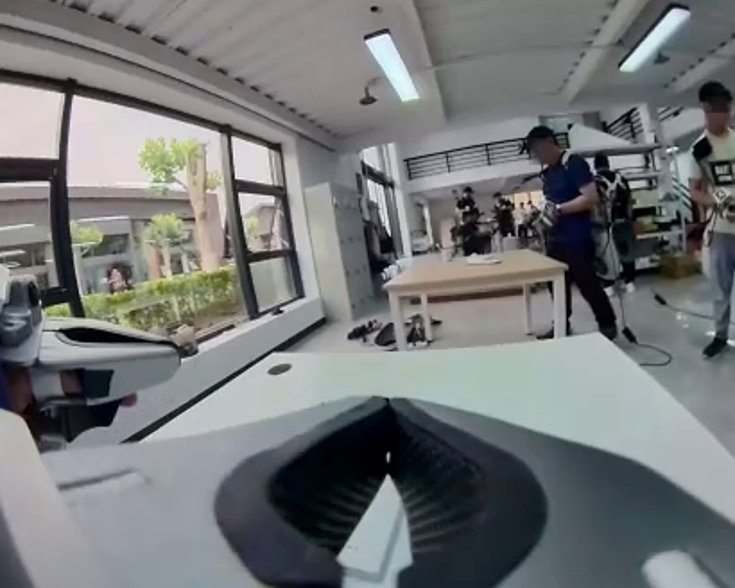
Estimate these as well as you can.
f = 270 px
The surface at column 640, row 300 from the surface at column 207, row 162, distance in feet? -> 16.3
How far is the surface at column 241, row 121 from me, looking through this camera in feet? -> 8.5
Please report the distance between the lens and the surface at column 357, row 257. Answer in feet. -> 12.9
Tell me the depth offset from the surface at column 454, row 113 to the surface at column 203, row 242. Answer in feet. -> -3.4
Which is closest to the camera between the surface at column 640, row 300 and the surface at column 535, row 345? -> surface at column 535, row 345
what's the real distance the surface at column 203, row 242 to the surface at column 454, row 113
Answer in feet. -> 13.2
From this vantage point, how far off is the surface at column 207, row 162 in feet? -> 8.3
